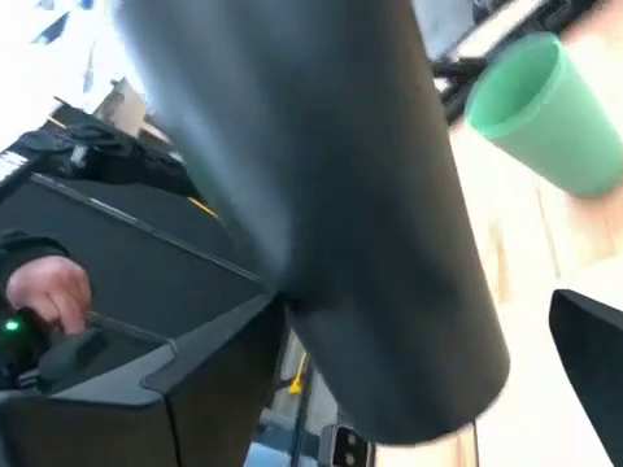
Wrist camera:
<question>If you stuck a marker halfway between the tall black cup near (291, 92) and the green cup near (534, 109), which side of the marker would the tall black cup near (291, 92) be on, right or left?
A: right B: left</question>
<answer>B: left</answer>
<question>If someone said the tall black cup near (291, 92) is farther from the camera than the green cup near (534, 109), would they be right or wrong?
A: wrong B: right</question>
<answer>A: wrong</answer>
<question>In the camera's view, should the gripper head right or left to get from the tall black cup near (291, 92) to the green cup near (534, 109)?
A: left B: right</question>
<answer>B: right</answer>
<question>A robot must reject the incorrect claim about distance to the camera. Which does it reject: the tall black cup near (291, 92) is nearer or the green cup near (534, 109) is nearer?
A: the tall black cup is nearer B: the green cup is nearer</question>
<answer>B: the green cup is nearer</answer>
